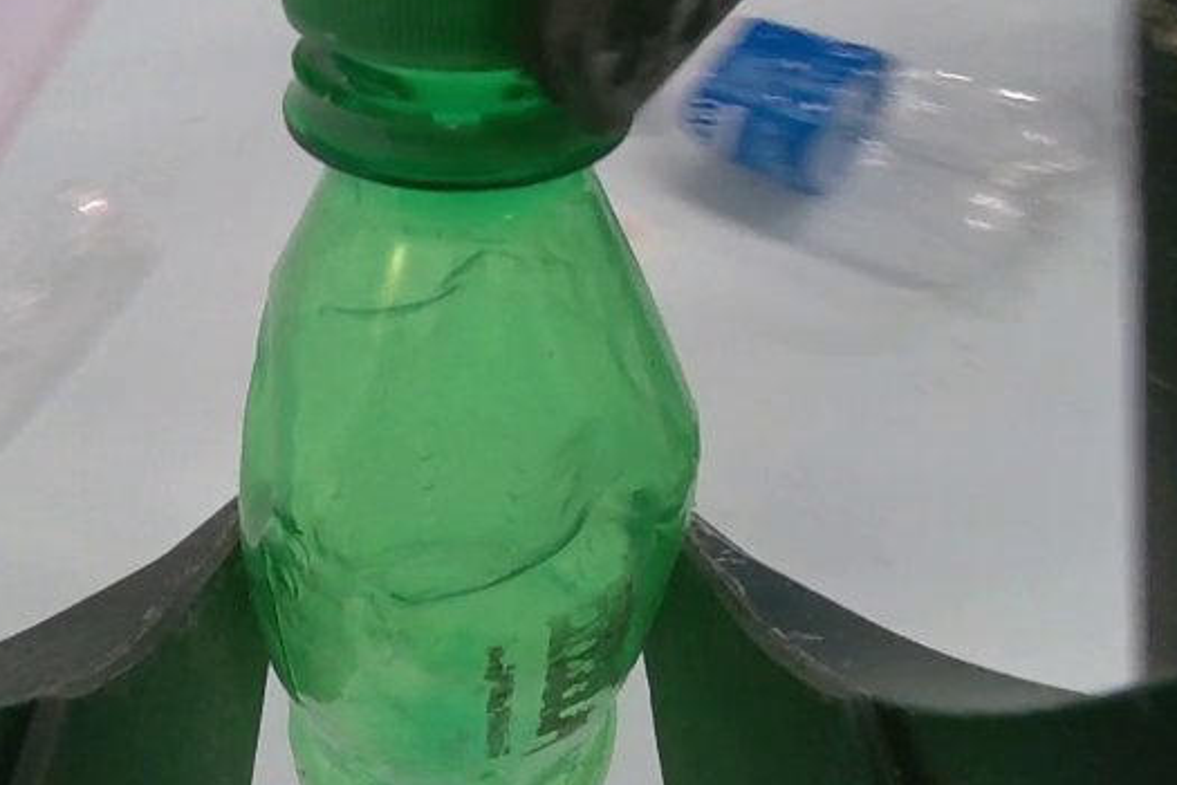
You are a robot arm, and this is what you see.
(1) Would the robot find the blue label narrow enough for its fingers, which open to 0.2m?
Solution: yep
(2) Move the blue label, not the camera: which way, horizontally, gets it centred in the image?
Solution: left
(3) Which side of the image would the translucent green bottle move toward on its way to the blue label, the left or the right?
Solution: right
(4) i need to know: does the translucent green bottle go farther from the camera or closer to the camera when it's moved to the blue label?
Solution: farther
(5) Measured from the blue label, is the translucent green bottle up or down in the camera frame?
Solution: down
